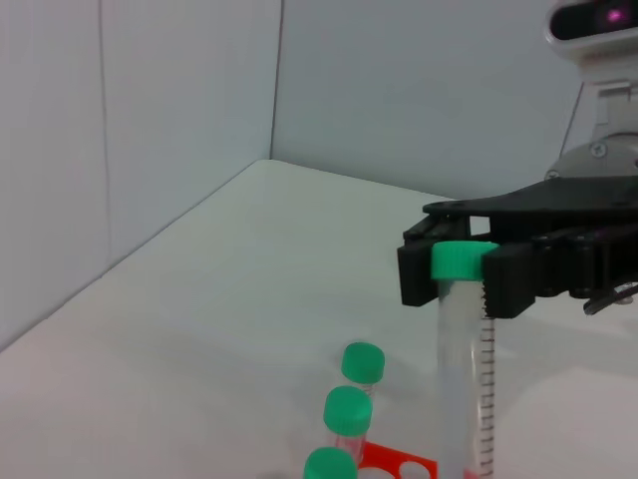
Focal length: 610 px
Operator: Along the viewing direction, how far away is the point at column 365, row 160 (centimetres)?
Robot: 83.4 centimetres.
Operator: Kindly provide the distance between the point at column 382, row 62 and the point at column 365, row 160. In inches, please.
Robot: 5.2 inches.
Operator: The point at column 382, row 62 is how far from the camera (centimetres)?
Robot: 77.4 centimetres.
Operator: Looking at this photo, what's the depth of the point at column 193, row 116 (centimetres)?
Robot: 63.0 centimetres.
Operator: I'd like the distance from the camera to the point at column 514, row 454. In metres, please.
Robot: 0.414 metres.
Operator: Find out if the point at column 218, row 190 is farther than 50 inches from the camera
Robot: No.
